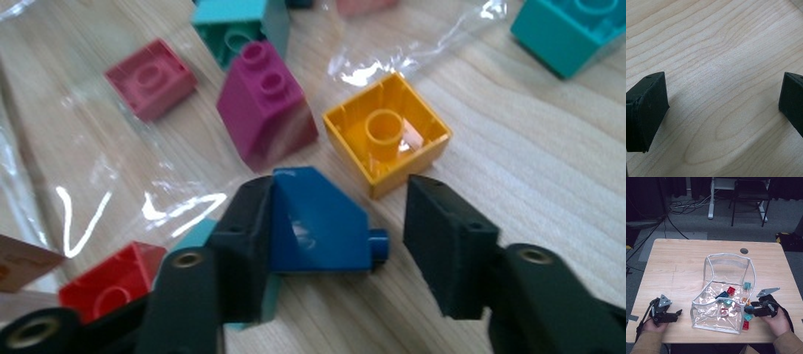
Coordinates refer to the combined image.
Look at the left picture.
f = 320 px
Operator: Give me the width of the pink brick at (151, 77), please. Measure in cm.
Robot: 3.2cm
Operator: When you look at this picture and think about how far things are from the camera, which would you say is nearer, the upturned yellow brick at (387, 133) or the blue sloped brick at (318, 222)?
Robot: The blue sloped brick
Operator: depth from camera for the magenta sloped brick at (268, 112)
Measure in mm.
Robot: 108mm
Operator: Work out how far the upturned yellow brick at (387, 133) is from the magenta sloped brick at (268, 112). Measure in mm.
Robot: 44mm
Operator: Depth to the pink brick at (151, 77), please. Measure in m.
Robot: 0.153m
